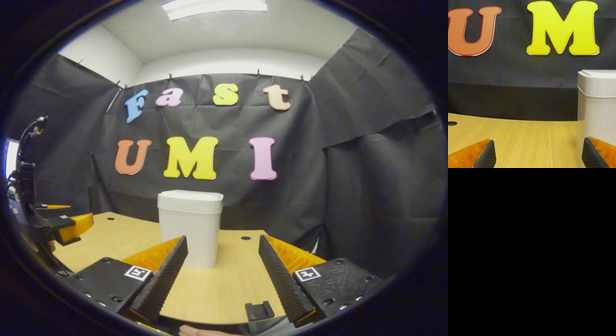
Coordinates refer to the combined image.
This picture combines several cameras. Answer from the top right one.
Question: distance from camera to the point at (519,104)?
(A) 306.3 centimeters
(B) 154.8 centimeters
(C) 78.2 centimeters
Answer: (C)

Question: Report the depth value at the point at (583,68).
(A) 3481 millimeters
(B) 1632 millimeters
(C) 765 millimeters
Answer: (C)

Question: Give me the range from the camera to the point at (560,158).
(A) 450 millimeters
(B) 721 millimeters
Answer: (A)

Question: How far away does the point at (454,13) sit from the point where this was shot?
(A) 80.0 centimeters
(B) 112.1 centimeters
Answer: (A)

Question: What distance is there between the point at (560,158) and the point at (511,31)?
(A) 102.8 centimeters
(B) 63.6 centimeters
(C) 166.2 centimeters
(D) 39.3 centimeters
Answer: (B)

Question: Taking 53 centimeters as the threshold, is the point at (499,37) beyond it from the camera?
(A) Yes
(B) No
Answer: (A)

